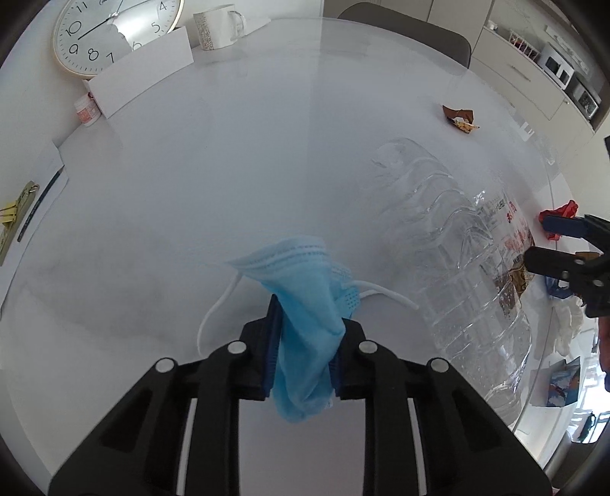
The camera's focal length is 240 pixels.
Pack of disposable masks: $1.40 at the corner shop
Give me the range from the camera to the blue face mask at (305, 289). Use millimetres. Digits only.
88
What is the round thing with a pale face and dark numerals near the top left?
It is a clock.
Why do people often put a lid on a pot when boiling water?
A lid traps heat, so the water boils faster.
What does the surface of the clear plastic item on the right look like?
Ridged, shiny and see-through
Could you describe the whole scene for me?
A black two-fingered gripper is holding a light blue face mask above a glossy white table. Clear ridged plastic and some crumpled wrappers lie to the right, while a clock and a mug sit near the top left. White cabinets and a dark chair back are visible in the background.
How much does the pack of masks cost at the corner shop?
$1.40
